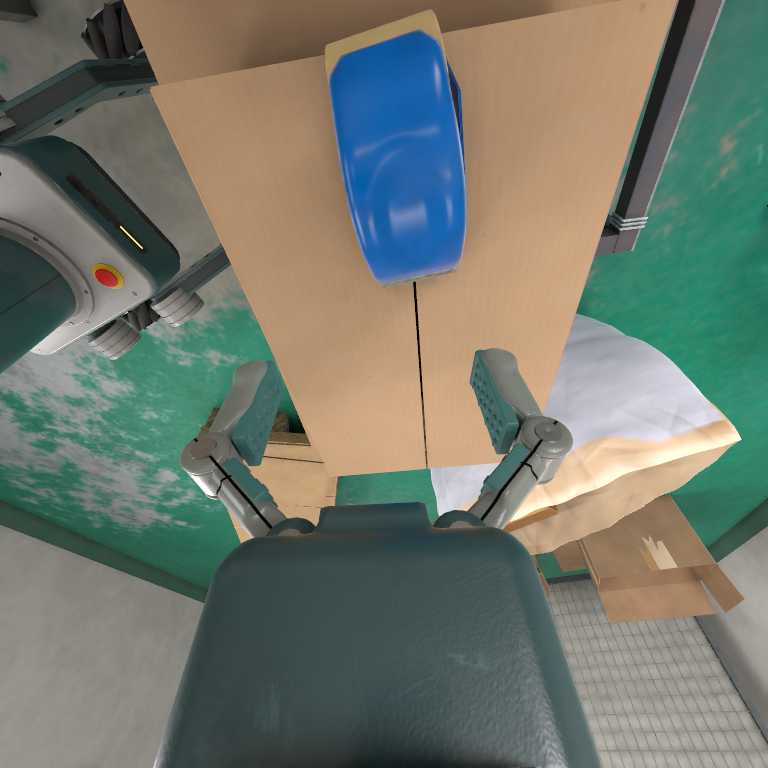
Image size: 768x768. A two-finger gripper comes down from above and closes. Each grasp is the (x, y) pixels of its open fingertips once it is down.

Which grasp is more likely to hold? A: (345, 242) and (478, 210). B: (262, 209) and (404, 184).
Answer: A

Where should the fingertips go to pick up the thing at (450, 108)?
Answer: [[331, 201], [478, 163]]

